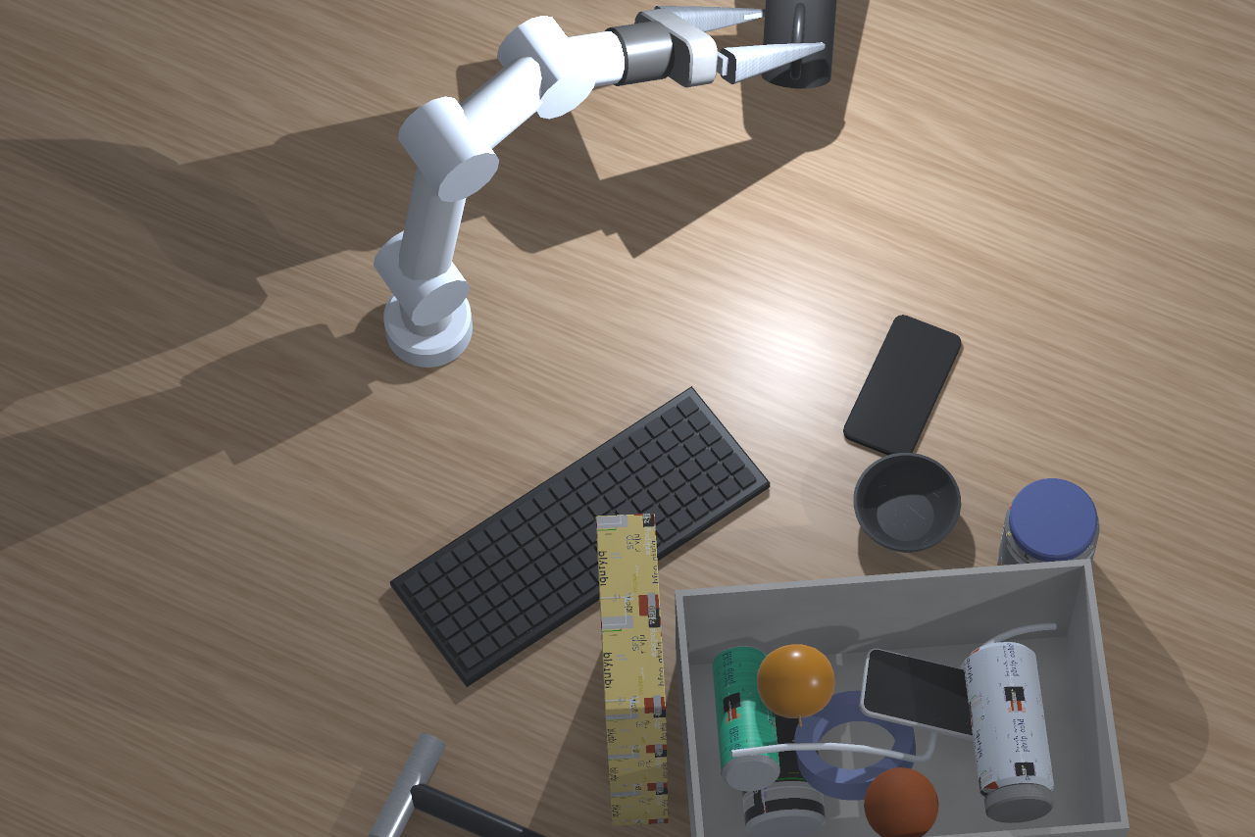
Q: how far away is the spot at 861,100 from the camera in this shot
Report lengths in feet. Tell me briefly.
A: 12 feet.
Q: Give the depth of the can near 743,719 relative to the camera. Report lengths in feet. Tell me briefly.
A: Estimated at 11 feet.
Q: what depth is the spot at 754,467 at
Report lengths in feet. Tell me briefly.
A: Looks like 11 feet.
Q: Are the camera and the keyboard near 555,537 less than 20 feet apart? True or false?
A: True
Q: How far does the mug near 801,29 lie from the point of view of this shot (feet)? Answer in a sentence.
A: It's about 11 feet away.
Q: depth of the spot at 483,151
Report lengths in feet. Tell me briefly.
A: 11 feet.
